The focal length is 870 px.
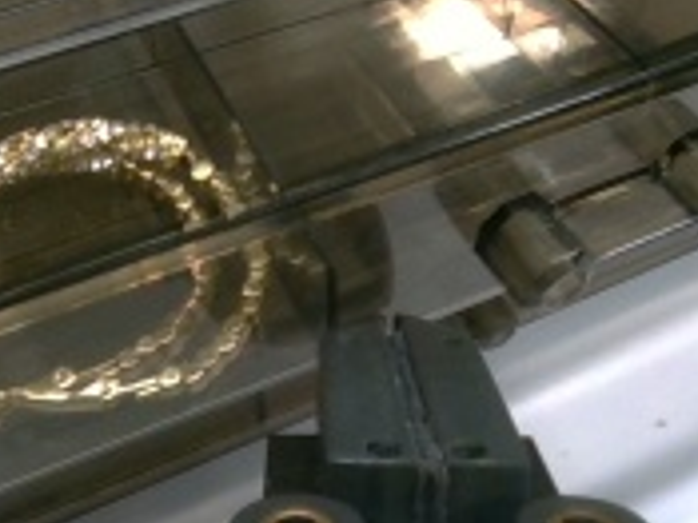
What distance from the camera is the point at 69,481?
0.158 m

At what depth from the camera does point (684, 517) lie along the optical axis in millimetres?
172

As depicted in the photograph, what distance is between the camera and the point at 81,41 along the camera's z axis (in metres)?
0.098

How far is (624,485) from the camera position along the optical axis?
176 millimetres

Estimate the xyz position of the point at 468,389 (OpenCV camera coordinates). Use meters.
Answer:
(0.012, 0.014, 0.091)

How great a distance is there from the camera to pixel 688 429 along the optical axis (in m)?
0.185

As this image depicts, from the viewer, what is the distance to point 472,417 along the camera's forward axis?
0.085m

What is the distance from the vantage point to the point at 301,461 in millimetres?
85

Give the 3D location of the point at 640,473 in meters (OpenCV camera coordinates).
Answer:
(0.060, 0.044, 0.178)

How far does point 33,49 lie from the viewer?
0.097 metres

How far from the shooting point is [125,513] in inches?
6.62
